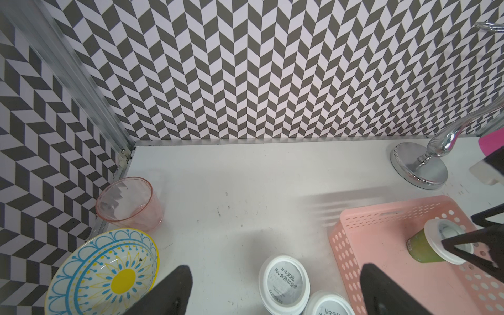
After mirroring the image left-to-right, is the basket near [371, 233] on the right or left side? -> Left.
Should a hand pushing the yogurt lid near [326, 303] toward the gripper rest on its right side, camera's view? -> Yes.
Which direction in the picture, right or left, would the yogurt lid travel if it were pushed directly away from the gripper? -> Right.
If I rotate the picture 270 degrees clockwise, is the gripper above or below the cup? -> Above.
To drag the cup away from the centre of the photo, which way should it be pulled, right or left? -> Left.
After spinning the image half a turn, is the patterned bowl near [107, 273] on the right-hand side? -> Yes.
